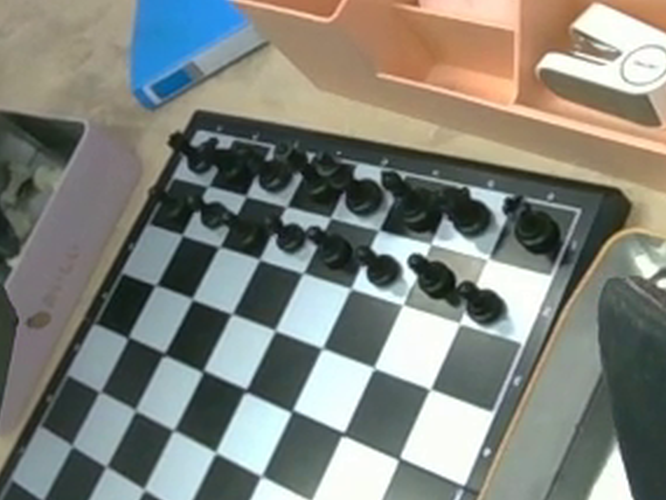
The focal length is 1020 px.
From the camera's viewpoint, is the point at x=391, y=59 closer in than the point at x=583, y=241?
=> no
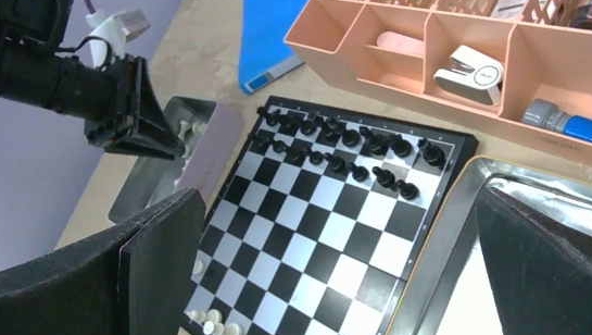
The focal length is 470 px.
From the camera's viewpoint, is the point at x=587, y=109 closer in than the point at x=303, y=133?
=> yes
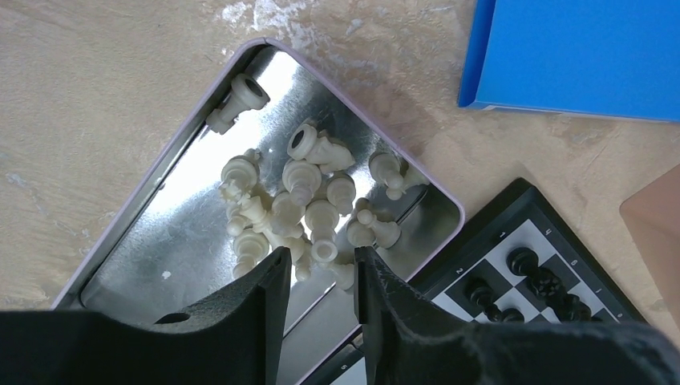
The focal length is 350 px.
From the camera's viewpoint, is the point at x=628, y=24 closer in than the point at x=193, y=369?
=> no
